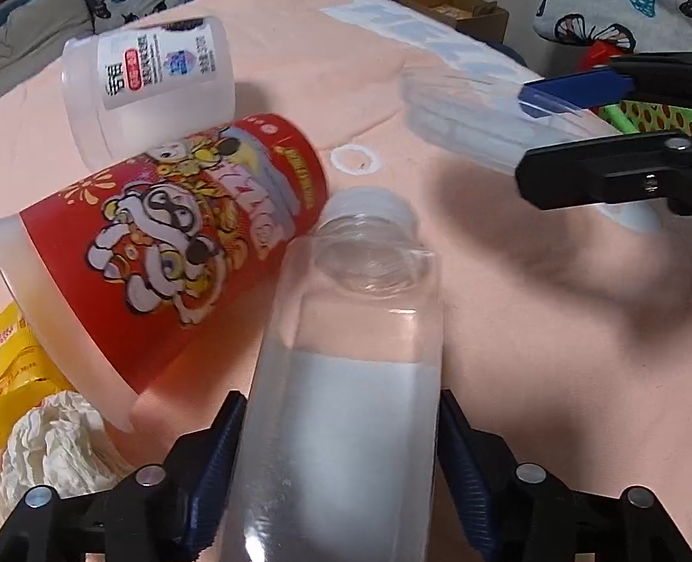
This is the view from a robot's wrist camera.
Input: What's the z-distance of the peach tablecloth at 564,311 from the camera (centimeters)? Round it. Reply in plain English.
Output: Approximately 16 cm.
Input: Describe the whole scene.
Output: Several containers and some litter-like items lie on a peach-coloured cloth, including a clear bottle, a red cup with cartoon characters and a translucent tub with a label. Black gripper jaws are on either side of the bottle at the bottom, while another black gripper at the upper right holds a clear plastic item. Assorted things, including a butterfly-patterned item, can be seen in the background.
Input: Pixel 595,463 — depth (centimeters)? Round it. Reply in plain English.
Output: Maybe 12 cm.
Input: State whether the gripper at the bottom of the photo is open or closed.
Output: Open, around the clear bottle.
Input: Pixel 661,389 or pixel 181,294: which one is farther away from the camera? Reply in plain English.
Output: Pixel 661,389 is further.
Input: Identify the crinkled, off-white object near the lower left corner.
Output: It looks like a crumpled piece of paper or tissue.
